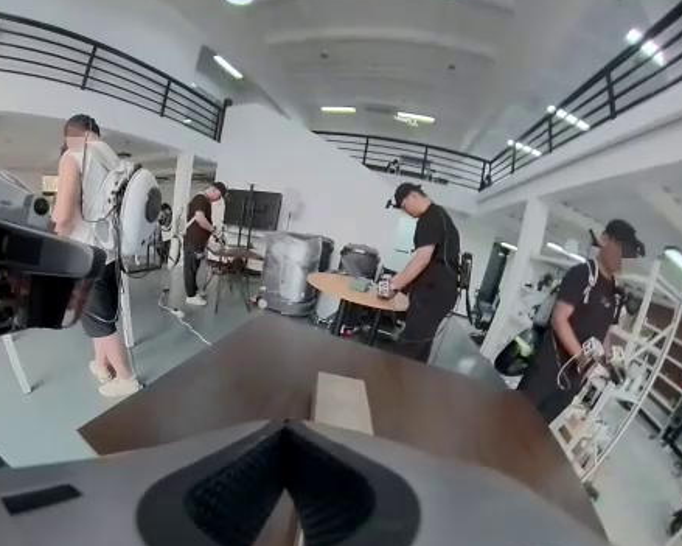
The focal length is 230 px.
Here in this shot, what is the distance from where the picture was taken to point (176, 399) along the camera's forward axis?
14.94 inches

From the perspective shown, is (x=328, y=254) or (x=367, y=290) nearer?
(x=367, y=290)

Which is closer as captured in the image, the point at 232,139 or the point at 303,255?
the point at 303,255

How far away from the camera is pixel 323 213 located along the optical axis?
13.827ft

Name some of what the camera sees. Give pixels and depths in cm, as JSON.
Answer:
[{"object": "box", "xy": [342, 402], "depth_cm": 45.7}, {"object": "round table", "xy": [367, 299], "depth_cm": 179.1}]

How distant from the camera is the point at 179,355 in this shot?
1594 millimetres

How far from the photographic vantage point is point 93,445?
0.625 ft

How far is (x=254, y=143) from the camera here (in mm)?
4250

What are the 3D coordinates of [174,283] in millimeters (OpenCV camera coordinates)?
(-2645, 103, 3160)

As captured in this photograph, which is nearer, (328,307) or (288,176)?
(328,307)

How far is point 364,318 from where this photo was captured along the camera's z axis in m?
2.89

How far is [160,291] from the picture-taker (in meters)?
2.75

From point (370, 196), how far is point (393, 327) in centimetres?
225.7

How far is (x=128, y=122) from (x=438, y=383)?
4.54 m

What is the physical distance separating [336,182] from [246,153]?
194.4cm

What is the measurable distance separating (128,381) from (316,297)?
7.634ft

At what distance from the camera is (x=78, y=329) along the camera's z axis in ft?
4.49

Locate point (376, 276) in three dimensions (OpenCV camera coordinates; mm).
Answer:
(543, 43, 3643)
